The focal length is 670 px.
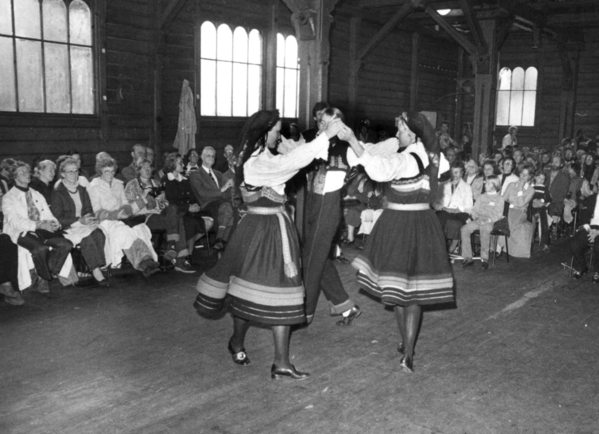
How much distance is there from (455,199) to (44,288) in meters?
4.84

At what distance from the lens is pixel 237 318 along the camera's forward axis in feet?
14.2

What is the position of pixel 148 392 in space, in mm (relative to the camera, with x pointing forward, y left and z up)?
(3904, 882, -1028)

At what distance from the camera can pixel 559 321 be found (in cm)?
558

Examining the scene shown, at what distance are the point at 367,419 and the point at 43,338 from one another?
2.59 metres

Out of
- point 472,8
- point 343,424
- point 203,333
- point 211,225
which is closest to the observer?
point 343,424

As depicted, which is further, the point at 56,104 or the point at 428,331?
the point at 56,104

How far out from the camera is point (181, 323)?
5276 millimetres

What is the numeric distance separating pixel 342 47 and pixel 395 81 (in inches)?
101

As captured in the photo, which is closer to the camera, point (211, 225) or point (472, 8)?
point (211, 225)

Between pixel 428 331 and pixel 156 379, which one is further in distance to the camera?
pixel 428 331

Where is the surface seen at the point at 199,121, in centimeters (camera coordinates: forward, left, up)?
(1144, 172, 164)

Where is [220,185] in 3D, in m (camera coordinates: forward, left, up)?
(8.23, 0.98, 0.39)

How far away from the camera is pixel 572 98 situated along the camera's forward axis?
58.4ft

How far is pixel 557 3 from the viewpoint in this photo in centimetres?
1478

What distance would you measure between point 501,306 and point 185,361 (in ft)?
9.90

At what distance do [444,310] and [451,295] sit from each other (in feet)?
5.47

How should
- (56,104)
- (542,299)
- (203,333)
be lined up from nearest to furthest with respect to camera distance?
(203,333) < (542,299) < (56,104)

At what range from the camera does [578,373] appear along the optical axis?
14.4ft

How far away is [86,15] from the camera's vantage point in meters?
9.72

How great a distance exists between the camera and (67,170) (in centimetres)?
655

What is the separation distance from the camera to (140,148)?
8.99 metres

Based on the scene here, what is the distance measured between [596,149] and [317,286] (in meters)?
9.54
